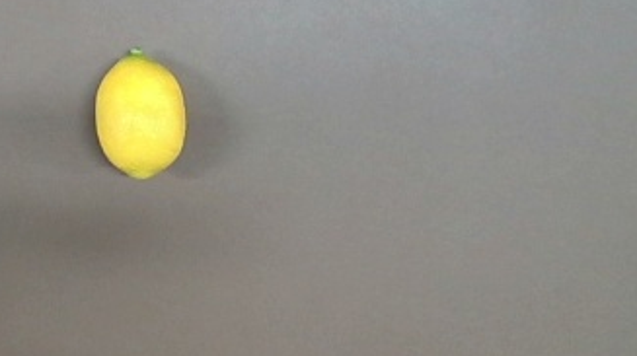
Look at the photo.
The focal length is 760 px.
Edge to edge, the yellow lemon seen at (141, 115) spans 3.1 inches.
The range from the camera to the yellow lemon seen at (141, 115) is 20.4 inches.
